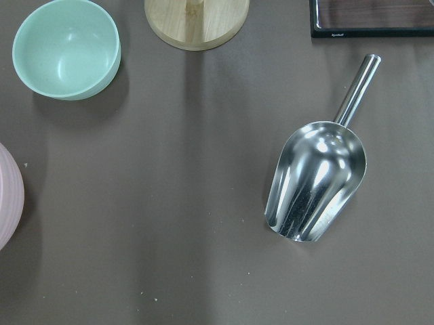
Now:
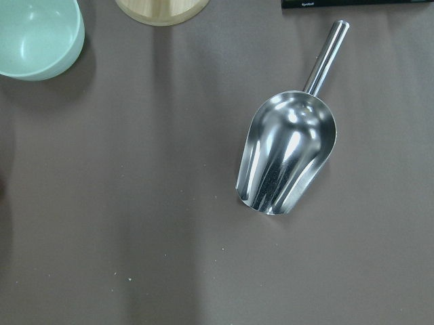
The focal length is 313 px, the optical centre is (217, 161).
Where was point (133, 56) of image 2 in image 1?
[165, 79]
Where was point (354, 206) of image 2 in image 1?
[380, 235]
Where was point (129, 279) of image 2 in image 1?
[155, 299]
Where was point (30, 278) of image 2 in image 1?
[57, 294]
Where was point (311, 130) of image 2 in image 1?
[340, 160]
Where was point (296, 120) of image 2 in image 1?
[325, 150]
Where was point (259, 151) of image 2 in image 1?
[288, 177]
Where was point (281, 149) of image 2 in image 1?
[310, 177]
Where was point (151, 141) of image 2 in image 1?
[181, 162]
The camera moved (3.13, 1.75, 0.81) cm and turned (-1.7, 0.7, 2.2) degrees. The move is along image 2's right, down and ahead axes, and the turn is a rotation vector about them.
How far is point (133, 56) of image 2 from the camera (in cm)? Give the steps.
Match in image 1: (165, 79)
Lens distortion: small
With the camera's turn undone = (165, 79) rotated by (1.7, -0.7, -2.2) degrees = (157, 71)
Disparity in x = 157 − 133 = 24 px
Pixels from centre = 157 − 217 = -60 px
Depth = (focal length × move right − pixels from centre × move ahead) / disparity = (313 × 3.13 − (-60) × 0.81) / 24 = (979.69 − (-48.6)) / 24 = 1028.29 / 24 = 42.8 cm
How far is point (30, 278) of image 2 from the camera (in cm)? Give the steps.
Match in image 1: (57, 294)
Lens distortion: small
With the camera's turn undone = (57, 294) rotated by (1.7, -0.7, -2.2) degrees = (59, 290)
Disparity in x = 59 − 30 = 29 px
Pixels from centre = 59 − 217 = -158 px
Depth = (focal length × move right − pixels from centre × move ahead) / disparity = (313 × 3.13 − (-158) × 0.81) / 29 = (979.69 − (-127.98)) / 29 = 1107.67 / 29 = 38.2 cm
